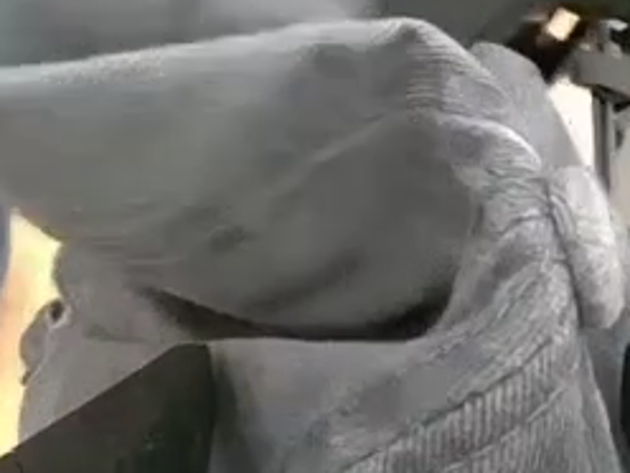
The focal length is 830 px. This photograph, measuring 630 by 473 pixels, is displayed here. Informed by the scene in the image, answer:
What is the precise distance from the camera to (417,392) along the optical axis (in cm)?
9.7

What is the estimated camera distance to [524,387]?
3.75 inches

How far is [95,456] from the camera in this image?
0.245 feet

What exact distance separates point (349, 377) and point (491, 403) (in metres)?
0.018

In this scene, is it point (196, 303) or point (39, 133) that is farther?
point (196, 303)

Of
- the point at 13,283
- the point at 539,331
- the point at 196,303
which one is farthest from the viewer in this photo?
the point at 13,283

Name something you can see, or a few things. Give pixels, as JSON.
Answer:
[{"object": "bunched crown", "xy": [402, 344]}]

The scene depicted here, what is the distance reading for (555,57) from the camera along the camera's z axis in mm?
257

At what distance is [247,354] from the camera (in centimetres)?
11.0

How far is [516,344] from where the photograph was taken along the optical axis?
0.313 feet

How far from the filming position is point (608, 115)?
559 millimetres

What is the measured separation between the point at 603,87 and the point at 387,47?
0.506 meters

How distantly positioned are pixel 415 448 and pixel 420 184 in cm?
3.2

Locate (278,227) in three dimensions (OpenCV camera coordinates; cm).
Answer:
(-0.5, -0.1, 11.0)

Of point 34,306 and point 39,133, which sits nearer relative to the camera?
point 39,133

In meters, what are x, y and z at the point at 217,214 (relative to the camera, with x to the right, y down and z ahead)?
(-0.013, -0.003, 0.110)

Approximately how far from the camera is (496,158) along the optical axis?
0.326ft

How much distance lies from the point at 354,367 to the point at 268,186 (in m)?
0.026
